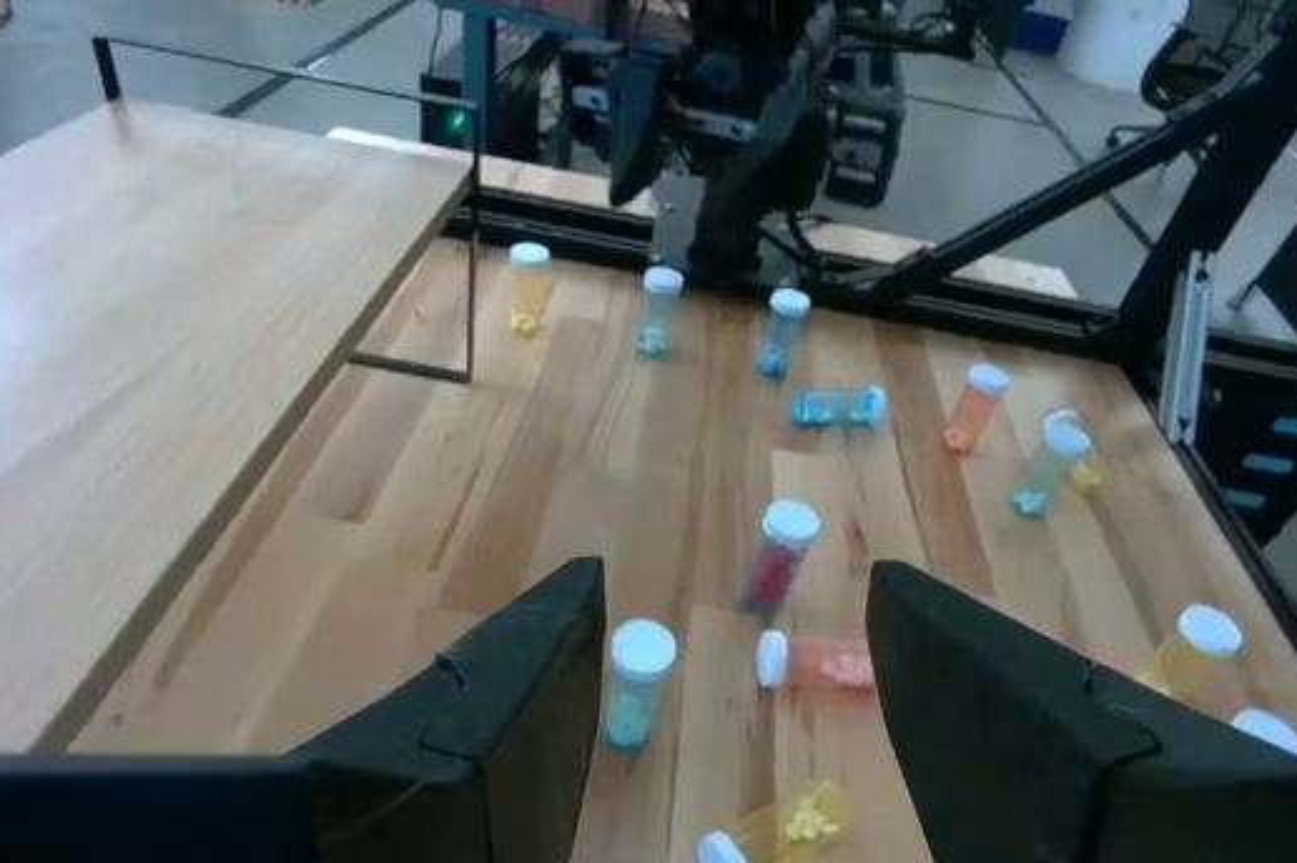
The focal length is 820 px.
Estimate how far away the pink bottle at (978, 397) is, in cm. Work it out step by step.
Real size ≈ 6.5 cm
Opposite edges: (952, 450), (994, 367)
Size in pixels = sqrt((994 - 952)^2 + (450 - 367)^2) = 93 px
Distance = focal length * real size / size in pixels = 820 * 6.5 / 93 = 57.3 cm
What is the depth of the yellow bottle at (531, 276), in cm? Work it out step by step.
Real size ≈ 6.7 cm
Opposite edges: (531, 244), (531, 334)
Size in pixels = 334 - 244 = 90 px
Distance = focal length * real size / size in pixels = 820 * 6.7 / 90 = 61.0 cm
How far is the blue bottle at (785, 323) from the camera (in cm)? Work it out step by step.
Real size ≈ 6.4 cm
Opposite edges: (774, 376), (792, 290)
Size in pixels = sqrt((792 - 774)^2 + (376 - 290)^2) = 88 px
Distance = focal length * real size / size in pixels = 820 * 6.4 / 88 = 59.6 cm
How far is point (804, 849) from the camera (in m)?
0.337
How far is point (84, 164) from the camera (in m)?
0.377
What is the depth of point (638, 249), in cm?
68.0
